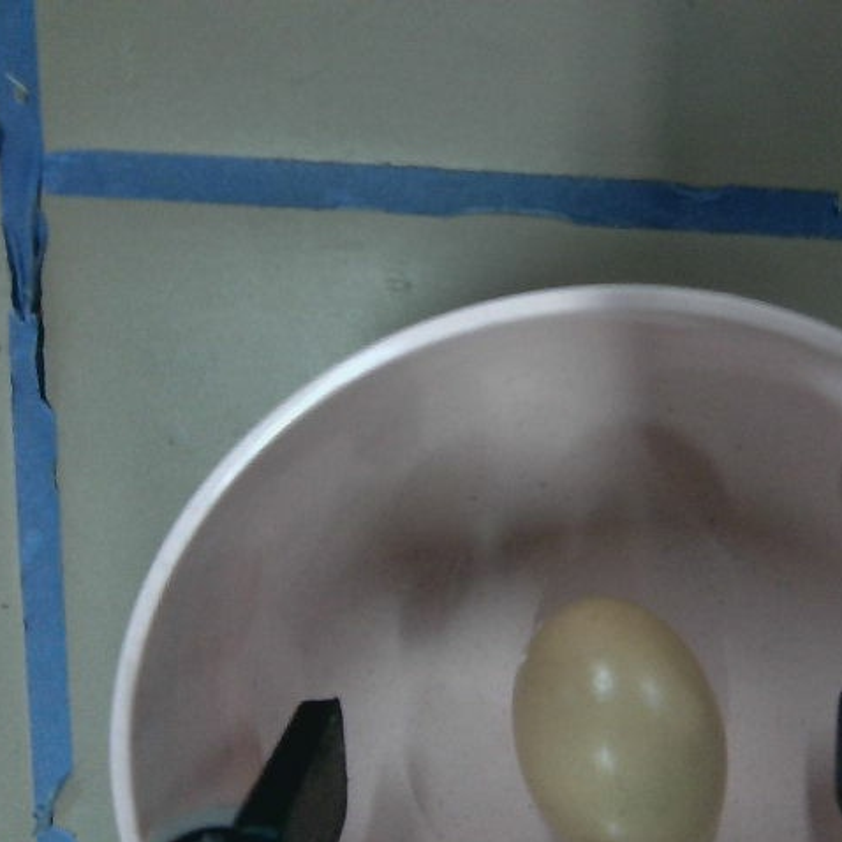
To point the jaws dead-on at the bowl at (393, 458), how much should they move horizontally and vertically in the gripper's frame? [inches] 1.5 to the left; 2.0 up
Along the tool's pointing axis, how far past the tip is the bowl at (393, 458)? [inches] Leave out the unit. 0.3
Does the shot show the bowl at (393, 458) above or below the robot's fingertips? above
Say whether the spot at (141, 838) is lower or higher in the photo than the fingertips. lower
